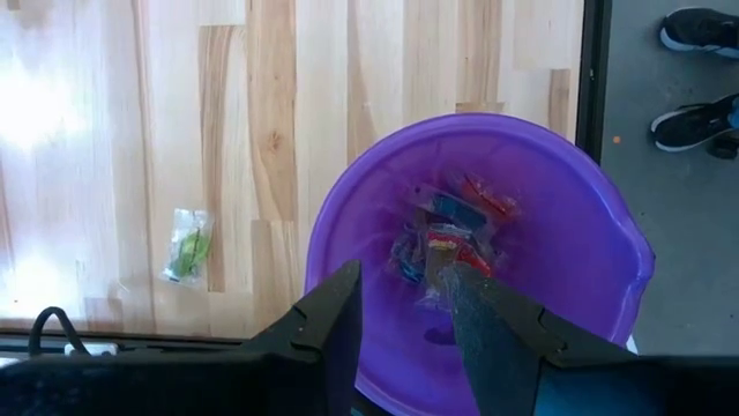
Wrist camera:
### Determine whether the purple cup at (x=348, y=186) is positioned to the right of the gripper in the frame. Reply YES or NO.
NO

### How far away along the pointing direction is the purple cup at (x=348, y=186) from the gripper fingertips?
Around 0.083 m forward.

